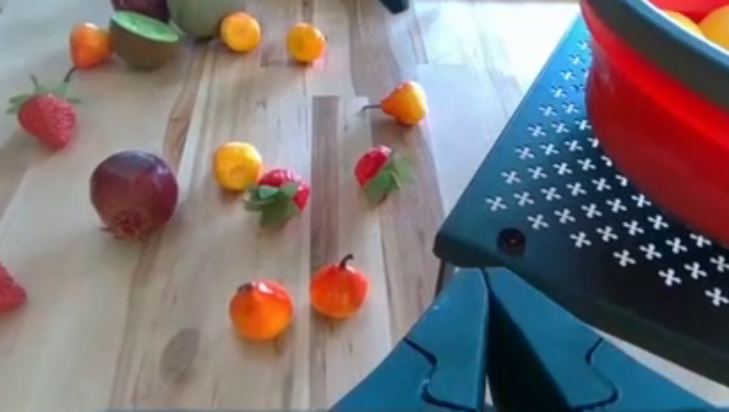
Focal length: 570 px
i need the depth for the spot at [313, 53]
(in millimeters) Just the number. 488
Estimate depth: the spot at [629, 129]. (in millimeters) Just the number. 183
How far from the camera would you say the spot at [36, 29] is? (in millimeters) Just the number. 512
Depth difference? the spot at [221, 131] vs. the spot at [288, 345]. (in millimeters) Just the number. 117
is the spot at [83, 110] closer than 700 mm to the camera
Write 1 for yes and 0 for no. 1
